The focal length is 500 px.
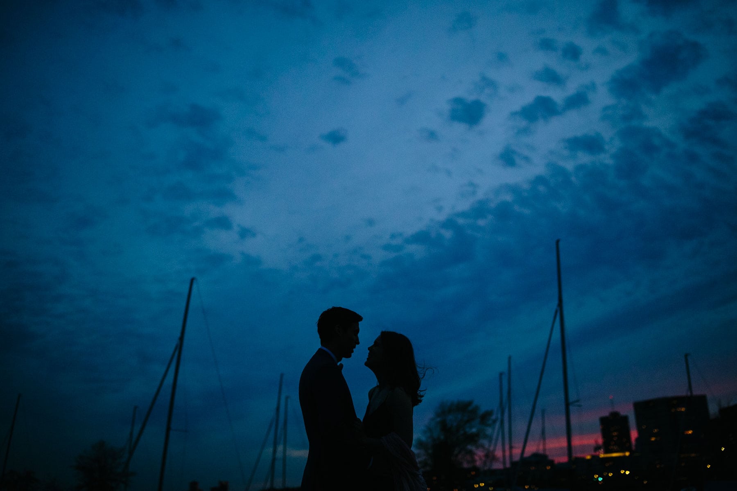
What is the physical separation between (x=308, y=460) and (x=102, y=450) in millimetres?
56329

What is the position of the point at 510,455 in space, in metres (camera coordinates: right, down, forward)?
(14.80, 21.89, 51.72)

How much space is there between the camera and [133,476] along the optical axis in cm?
5062

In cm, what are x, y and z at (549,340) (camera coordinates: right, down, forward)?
(1113, 582, 3045)

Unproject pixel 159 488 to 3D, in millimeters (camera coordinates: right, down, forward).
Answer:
(-10308, 11984, 24453)

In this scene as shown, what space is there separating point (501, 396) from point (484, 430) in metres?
4.14

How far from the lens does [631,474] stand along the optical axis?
3791 cm

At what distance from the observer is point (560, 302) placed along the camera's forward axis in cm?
3000

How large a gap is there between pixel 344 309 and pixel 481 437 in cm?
5573

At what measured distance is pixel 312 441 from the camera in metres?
3.49

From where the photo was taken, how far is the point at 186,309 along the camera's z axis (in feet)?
97.9

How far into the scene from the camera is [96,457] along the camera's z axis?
48.9 meters

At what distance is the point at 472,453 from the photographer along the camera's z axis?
53812mm

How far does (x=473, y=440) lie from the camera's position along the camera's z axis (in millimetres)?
54188

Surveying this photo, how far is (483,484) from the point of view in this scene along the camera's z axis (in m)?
47.0
